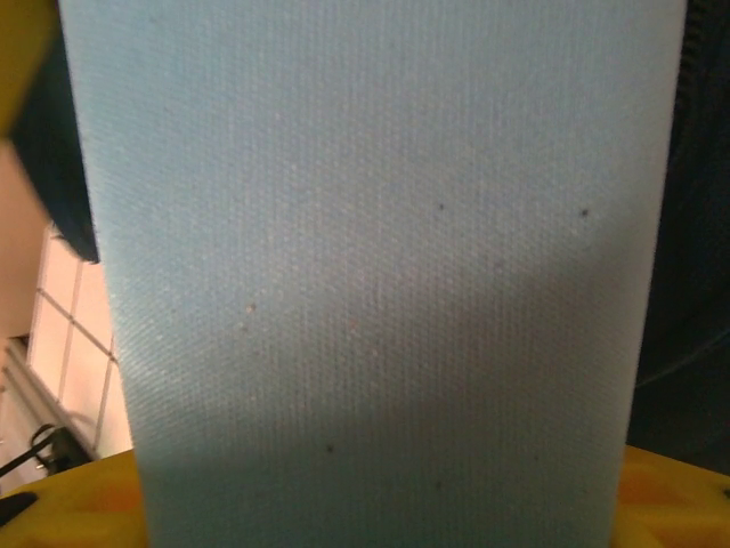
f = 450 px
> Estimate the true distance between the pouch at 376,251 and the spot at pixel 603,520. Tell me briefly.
Roughly 4.3 cm.
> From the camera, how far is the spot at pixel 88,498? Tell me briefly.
Maybe 6.4 cm.
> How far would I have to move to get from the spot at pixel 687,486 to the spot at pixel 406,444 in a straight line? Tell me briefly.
4.3 cm
